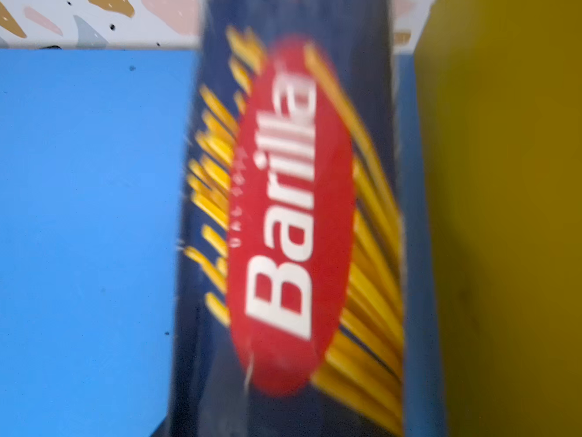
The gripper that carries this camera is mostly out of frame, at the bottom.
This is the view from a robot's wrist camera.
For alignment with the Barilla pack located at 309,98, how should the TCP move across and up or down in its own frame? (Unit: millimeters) 10 millimeters right and 86 millimeters up.
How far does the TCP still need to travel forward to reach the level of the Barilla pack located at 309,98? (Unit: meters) Approx. 0.022 meters.
